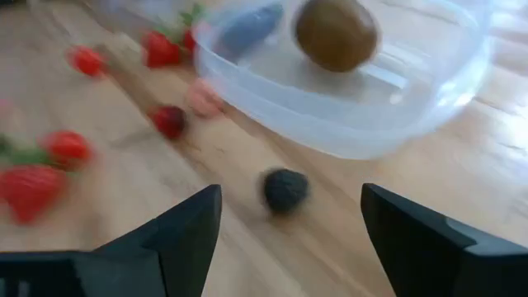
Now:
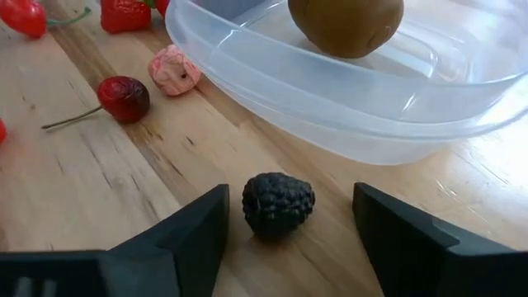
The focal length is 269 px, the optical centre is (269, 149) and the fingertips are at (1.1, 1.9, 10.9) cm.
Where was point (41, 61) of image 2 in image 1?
[102, 93]
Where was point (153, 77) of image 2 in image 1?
[188, 103]
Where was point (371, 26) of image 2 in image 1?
[356, 45]
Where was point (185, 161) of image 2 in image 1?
[217, 165]
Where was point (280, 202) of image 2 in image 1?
[286, 188]
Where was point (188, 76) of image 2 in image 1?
[215, 102]
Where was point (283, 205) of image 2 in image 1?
[288, 190]
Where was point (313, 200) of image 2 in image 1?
[309, 187]
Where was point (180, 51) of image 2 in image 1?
[205, 83]
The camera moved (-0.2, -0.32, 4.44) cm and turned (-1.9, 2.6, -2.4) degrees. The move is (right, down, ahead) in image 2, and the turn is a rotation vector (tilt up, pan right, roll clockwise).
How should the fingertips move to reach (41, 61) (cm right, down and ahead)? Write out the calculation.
Same point in image 1: (102, 93)
Lens distortion: small
Without the rotation = (102, 93) rotated by (1.9, -2.6, 2.4) degrees = (86, 74)
Disparity in x = 86 - 41 = 45 px
Pixels from centre = 86 - 269 = -183 px
Depth = (focal length × move right - pixels from centre × move ahead) / disparity = (269 × (-0.2) - (-183) × 4.44) / 45 = (-53.8 - (-812.52)) / 45 = 758.72 / 45 = 16.9 cm
Right of the camera ≈ -14.5 cm
Down from the camera ≈ -5.6 cm
From the fingertips = (right, down, depth) - fingertips = (-14.5, -5.6, 16.9) - (1.1, 1.9, 10.9) = (-15.6, -7.5, 6.0) cm
Between the fingers? no
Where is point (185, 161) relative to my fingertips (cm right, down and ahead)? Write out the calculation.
Same point in image 1: (217, 165)
Lens distortion: small
Without the rotation = (217, 165) rotated by (1.9, -2.6, 2.4) degrees = (204, 154)
Disparity in x = 204 - 185 = 19 px
Pixels from centre = 204 - 269 = -65 px
Depth = (focal length × move right - pixels from centre × move ahead) / disparity = (269 × (-0.2) - (-65) × 4.44) / 19 = (-53.8 - (-288.6)) / 19 = 234.8 / 19 = 12.4 cm
Right of the camera = (x - centre x) × depth / focal length = (185 - 269) × 12.4 / 269 = -3.9 cm
Down from the camera = (y - centre y) × depth / focal length = (161 - 149) × 12.4 / 269 = 0.6 cm
From the fingertips = (right, down, depth) - fingertips = (-3.9, 0.6, 12.4) - (1.1, 1.9, 10.9) = (-5.0, -1.3, 1.5) cm
Between the fingers? no
